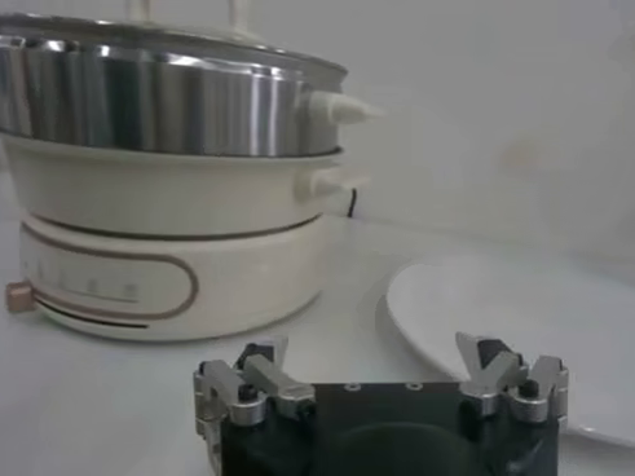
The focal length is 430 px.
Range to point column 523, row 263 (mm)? 588
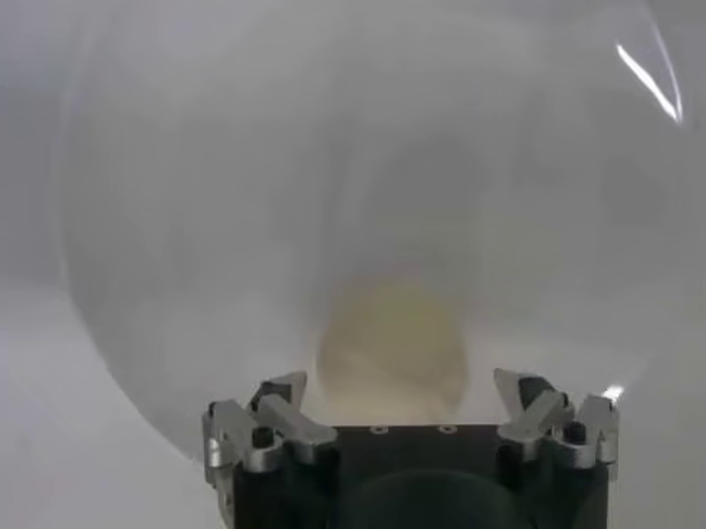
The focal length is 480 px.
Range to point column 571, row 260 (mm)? 256
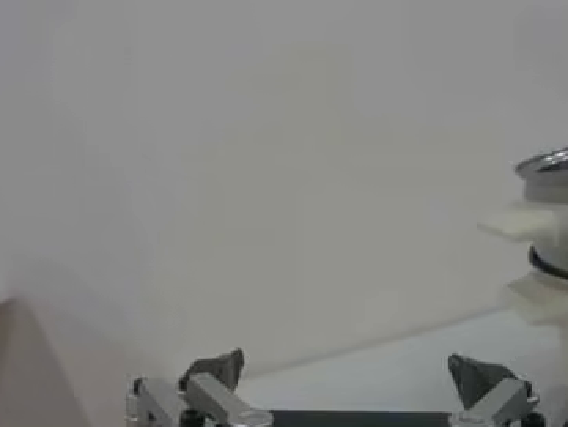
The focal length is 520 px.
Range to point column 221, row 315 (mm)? 721
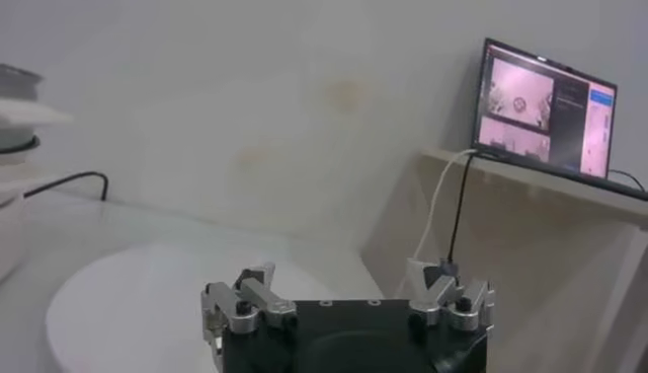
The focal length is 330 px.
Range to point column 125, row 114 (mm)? 621
